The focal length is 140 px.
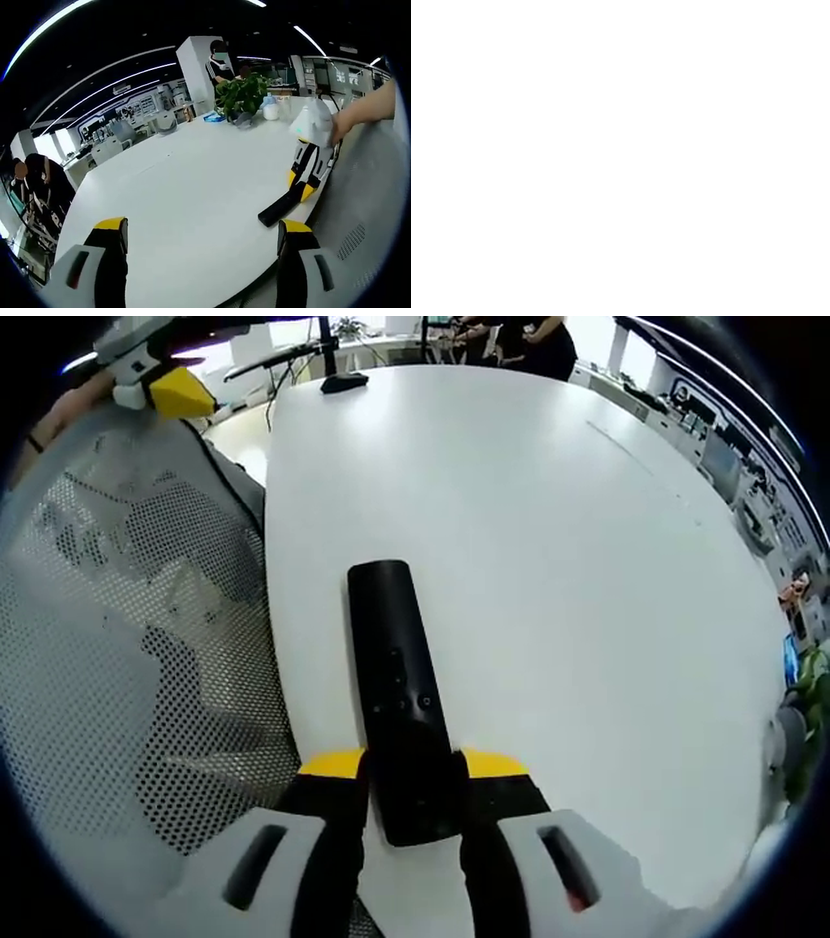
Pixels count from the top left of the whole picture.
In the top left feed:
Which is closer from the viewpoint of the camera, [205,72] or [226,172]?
[226,172]

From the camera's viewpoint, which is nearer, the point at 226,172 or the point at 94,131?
the point at 226,172

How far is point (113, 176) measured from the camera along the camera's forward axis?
62.6 centimetres

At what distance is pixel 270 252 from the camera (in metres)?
0.170

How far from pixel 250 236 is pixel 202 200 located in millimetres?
157

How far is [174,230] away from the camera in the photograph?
271 millimetres

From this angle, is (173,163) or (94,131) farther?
(94,131)

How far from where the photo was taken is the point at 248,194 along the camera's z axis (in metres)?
0.307

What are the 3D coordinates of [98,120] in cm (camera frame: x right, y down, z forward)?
(-446.1, -162.0, 432.6)

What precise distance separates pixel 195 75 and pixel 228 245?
3.814m

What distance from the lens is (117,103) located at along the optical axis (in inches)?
181.70

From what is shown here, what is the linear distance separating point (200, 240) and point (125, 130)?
8.313 feet

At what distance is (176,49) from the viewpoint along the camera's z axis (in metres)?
3.358

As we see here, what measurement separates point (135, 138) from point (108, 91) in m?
4.483

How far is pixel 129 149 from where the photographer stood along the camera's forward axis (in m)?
0.993

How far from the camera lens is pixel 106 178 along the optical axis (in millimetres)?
643

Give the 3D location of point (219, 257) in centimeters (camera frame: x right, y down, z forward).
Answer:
(2.9, 17.4, 19.5)
